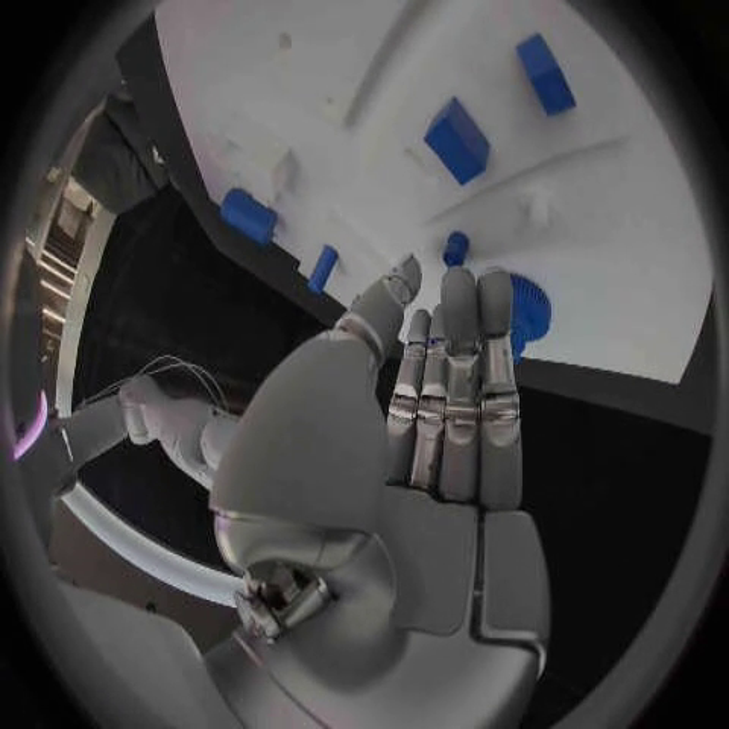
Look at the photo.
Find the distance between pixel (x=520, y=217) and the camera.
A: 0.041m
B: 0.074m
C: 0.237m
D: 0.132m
B
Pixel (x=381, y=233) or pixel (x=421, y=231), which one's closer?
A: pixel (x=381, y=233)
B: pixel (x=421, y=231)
B
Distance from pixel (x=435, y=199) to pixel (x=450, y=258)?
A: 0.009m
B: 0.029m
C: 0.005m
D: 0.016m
B
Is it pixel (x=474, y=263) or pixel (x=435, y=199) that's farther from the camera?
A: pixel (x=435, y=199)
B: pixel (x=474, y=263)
B
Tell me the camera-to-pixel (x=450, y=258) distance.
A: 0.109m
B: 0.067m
A
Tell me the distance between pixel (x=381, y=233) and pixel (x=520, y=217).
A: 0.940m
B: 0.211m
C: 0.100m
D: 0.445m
C
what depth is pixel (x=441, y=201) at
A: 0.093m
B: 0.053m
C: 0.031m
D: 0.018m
A
